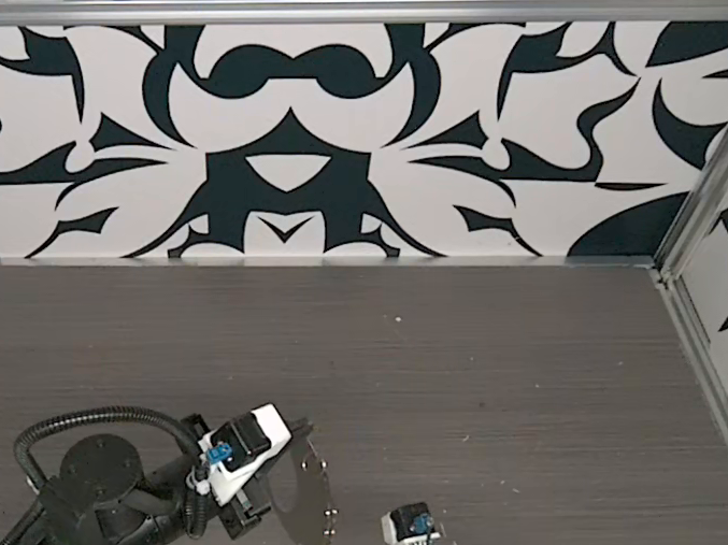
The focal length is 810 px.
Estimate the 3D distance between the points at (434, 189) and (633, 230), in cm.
32.8
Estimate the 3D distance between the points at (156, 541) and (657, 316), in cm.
92.2
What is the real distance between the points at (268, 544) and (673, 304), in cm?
77.2
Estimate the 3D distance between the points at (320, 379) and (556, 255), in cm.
47.0
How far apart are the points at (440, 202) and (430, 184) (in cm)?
3.8
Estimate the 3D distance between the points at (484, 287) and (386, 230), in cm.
17.2
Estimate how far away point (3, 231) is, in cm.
124.5
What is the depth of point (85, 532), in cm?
55.9
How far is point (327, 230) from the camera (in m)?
1.254
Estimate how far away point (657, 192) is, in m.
1.192
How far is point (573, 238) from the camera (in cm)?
127.2
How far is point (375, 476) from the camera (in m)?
1.016
